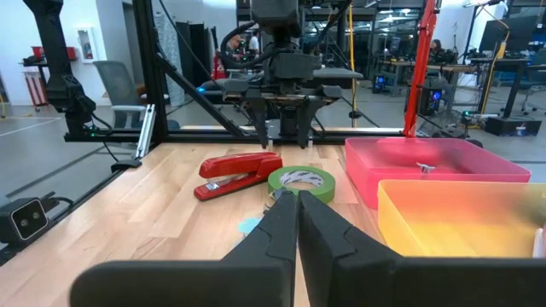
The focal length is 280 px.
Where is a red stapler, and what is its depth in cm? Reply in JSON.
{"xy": [251, 166], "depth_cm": 51.7}
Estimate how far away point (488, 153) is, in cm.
50.5
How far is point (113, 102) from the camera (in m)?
2.211
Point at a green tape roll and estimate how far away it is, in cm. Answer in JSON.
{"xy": [293, 174], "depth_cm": 53.5}
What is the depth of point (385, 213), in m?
0.364
